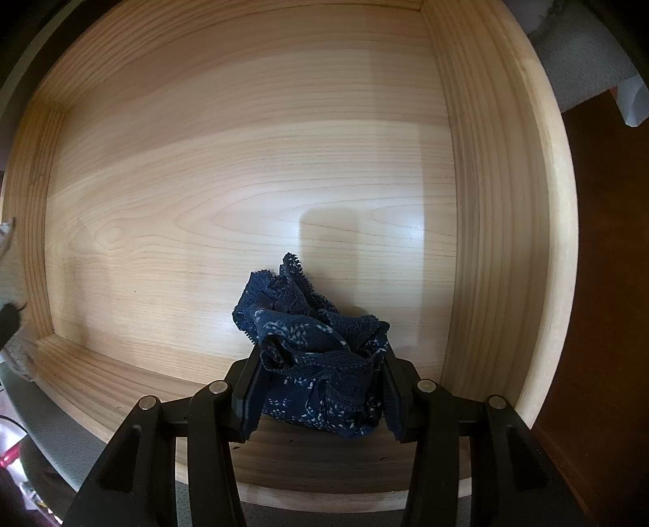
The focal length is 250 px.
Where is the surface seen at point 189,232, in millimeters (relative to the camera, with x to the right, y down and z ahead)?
(-84, -27, 139)

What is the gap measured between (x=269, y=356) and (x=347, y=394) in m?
0.030

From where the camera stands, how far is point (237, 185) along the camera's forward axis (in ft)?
0.436

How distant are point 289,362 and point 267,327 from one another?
0.015m

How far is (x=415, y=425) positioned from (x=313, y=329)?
0.150 feet

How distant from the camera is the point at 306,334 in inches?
3.24

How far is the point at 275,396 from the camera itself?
89 millimetres

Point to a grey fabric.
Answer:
[584, 53]

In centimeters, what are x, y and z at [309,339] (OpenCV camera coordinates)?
(-0.5, 2.2, 8.2)

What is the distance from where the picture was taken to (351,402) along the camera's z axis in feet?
0.251

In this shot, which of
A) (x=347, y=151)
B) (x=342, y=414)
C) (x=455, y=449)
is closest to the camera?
(x=455, y=449)

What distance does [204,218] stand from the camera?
13.7 centimetres

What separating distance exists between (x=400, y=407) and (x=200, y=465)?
2.30 inches

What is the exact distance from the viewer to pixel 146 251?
143 mm

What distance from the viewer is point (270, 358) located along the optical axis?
83 mm

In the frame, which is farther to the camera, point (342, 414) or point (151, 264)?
point (151, 264)

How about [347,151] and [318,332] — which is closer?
[318,332]

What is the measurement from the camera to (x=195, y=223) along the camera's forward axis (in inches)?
5.43

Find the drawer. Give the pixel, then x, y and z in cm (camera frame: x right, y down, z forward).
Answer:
(227, 162), at (-5.7, -6.7, 13.1)
